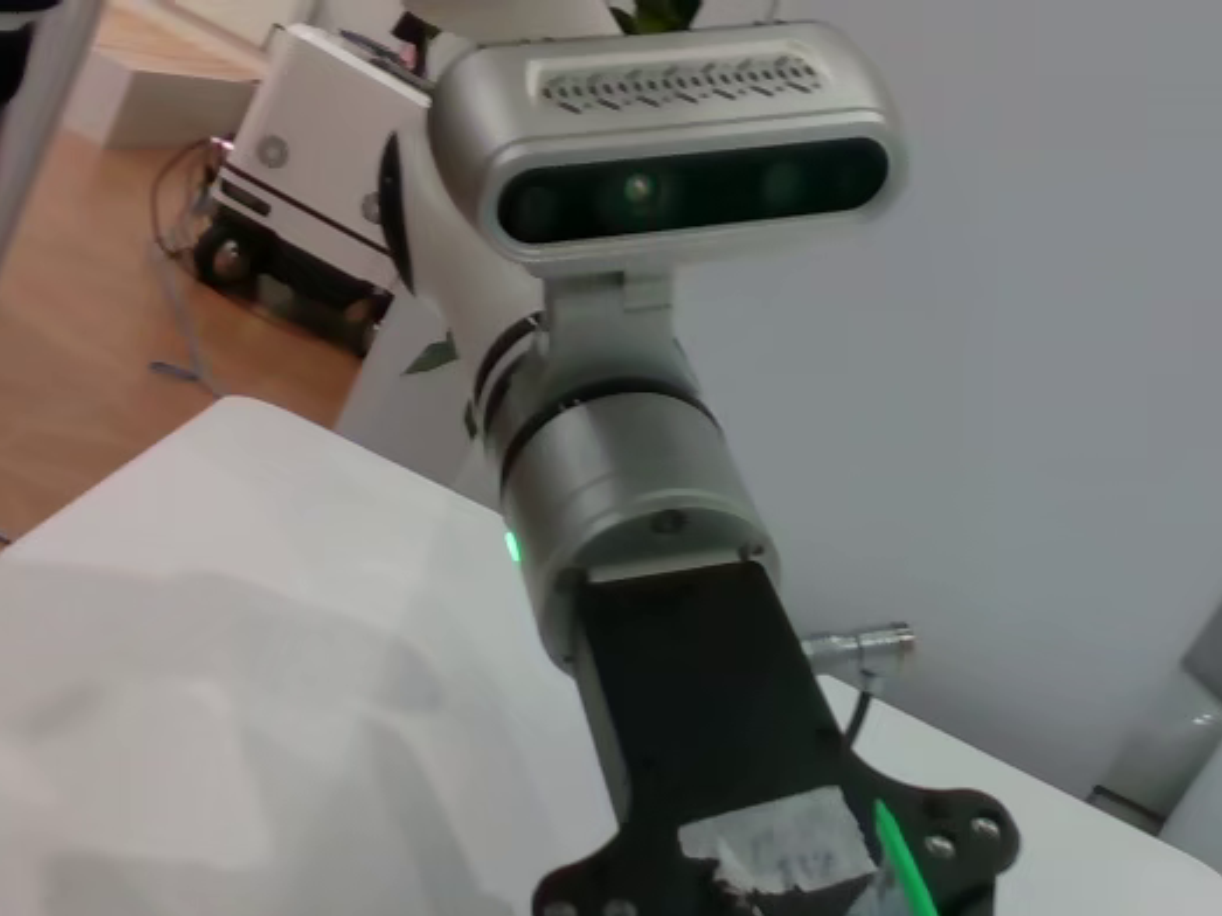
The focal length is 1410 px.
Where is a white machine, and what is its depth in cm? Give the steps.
Position in the image: (295, 220)
Opposite edges: (286, 281), (380, 57)
Size in the image = sqrt((380 - 286)^2 + (281 - 57)^2) = 243 px
Physical size: about 63.0 cm
Distance from the camera = focal length * physical size / size in the image = 1410 * 63.0 / 243 = 365.6 cm
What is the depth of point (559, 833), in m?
0.454
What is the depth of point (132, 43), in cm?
449.9
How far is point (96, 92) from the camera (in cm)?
421.1
